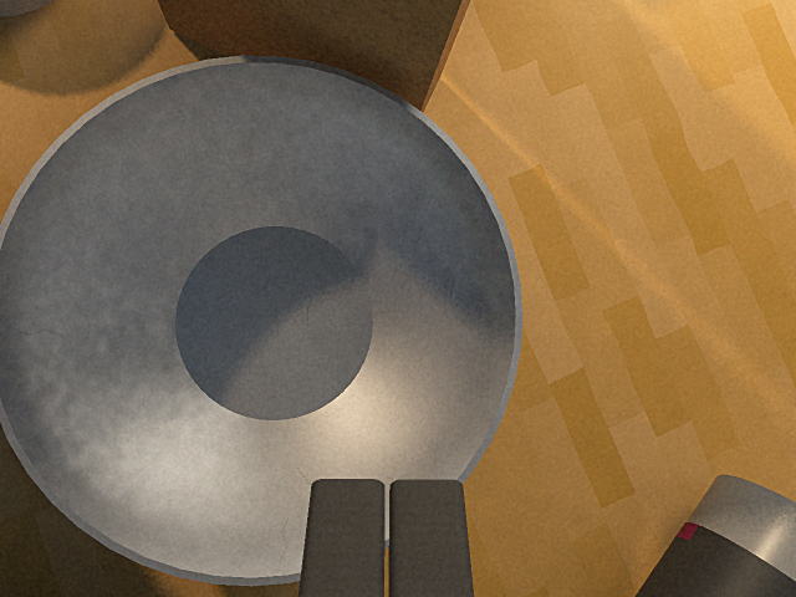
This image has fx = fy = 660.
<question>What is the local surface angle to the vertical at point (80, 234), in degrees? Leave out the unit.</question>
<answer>39</answer>
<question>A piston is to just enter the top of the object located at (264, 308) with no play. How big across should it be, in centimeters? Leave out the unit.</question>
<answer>11</answer>
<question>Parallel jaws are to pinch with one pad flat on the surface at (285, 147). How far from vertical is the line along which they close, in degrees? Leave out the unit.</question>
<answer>45</answer>
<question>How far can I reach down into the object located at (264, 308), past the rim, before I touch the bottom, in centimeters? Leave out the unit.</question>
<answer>3</answer>
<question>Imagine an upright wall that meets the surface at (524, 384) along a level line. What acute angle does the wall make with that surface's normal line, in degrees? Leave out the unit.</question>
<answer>0</answer>
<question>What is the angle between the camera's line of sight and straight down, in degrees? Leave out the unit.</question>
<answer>9</answer>
